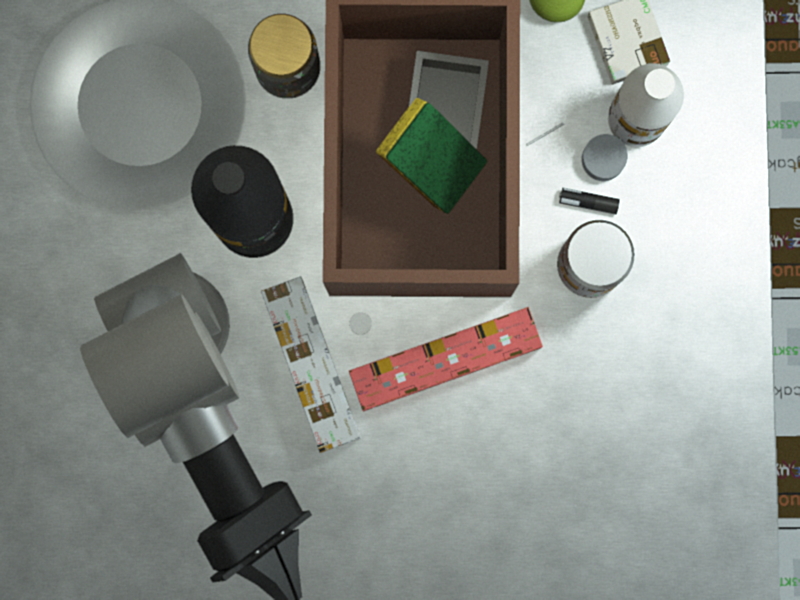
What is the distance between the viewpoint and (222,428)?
182.3 centimetres

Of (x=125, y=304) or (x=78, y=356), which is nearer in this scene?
(x=125, y=304)

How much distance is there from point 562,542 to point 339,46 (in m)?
0.587

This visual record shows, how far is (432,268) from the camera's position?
85.92 inches

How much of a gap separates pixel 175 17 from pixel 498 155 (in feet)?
1.276

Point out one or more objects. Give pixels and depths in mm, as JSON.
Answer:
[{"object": "bottle", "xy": [242, 201], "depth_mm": 1914}, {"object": "box", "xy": [445, 359], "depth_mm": 2138}]

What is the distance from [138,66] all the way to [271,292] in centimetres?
29.8

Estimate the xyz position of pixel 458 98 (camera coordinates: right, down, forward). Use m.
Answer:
(0.065, -0.223, 2.195)

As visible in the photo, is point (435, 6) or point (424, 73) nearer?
point (435, 6)

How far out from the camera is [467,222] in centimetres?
218.6

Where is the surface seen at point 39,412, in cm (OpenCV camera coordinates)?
(-39.5, 12.3, 217.4)

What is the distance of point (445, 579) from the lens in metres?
2.157

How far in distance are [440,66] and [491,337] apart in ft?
1.003

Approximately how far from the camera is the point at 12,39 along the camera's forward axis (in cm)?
220.9

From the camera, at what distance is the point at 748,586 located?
2.155 meters

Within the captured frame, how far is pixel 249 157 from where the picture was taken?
1.939 metres

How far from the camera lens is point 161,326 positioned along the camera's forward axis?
169.3 centimetres
